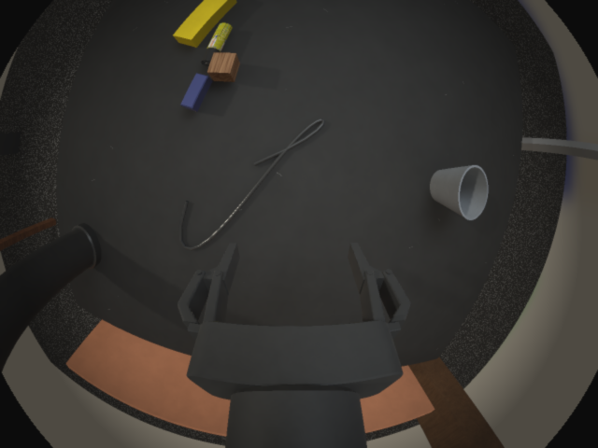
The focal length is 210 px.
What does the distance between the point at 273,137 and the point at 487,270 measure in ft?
1.939

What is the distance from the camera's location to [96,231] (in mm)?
253

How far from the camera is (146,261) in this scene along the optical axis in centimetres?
27.9

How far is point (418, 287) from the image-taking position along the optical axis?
13.72 inches

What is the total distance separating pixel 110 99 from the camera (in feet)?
0.644

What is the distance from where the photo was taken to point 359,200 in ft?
0.944

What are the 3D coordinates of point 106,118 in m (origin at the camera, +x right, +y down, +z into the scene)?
(-0.322, -0.177, 0.204)

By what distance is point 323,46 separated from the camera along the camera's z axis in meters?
0.220

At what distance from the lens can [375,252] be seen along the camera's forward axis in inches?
12.36

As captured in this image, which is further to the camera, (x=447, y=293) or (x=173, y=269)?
(x=447, y=293)

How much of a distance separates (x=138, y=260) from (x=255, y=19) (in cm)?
43.3

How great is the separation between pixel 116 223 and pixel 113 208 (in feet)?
0.085

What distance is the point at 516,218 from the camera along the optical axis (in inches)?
47.40

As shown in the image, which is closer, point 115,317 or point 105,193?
point 105,193

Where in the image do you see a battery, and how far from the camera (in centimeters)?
(217, 42), 18.7 centimeters

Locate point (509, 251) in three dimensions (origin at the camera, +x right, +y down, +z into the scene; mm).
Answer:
(2131, 279, 1299)

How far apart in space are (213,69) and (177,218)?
0.212 m

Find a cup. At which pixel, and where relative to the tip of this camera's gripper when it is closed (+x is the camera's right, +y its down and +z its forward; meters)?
[469,191], offset (0.287, -0.077, 0.083)

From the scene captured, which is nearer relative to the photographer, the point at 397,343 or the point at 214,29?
the point at 214,29

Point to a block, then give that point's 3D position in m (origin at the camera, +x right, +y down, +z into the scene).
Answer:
(196, 92), at (-0.130, -0.167, 0.204)
